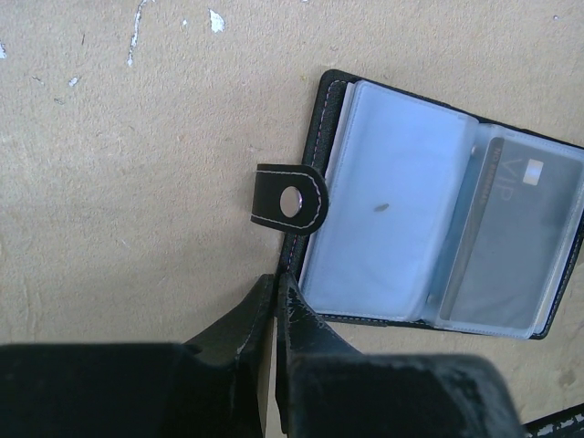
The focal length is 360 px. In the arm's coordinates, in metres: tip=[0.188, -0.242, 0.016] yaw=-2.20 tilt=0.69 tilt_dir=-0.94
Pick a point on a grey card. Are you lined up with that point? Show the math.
Grey card: at (520, 237)
Going straight down, the gripper lands at: (274, 278)
Offset right in the image ≈ 0.115 m
Offset up in the image ≈ 0.015 m
Image right, in the arm's axes = (cos(yaw), sin(yaw)) = (cos(-2.20), sin(-2.20)) = (-0.589, -0.808)
Image up, in the arm's axes = (-sin(yaw), cos(yaw)) = (0.808, -0.589)
Move = offset right · image right + offset up · image up = 0.115 · (-0.589, -0.808) + 0.015 · (0.808, -0.589) = (-0.056, -0.102) m
Target = tip + move = (0.188, -0.242) + (-0.056, -0.102) = (0.132, -0.344) m
Distance to move = √((-0.056)² + (-0.102)²) = 0.116 m
Lined up (within 0.02 m)? 0.116 ≥ 0.02, so no
